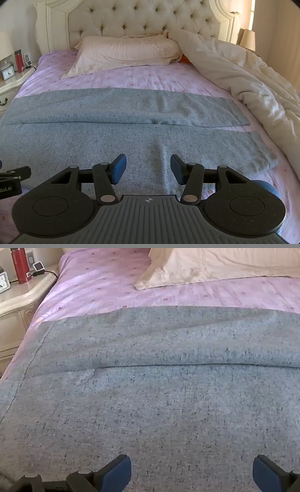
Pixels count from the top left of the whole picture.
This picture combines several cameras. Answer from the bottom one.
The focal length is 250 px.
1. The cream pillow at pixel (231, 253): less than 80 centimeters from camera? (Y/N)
Y
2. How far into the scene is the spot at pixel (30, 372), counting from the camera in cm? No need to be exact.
Approx. 32 centimeters
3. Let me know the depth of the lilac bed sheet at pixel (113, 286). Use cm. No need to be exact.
Approx. 58 centimeters
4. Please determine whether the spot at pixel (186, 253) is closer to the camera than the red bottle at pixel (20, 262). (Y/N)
Y
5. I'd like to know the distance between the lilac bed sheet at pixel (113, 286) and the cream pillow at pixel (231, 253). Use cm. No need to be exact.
Approx. 31 centimeters
